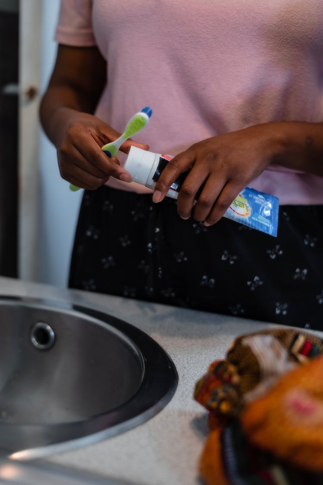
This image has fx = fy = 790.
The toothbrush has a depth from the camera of 774 mm.
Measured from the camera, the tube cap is 782 mm away.
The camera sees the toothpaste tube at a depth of 805 mm.
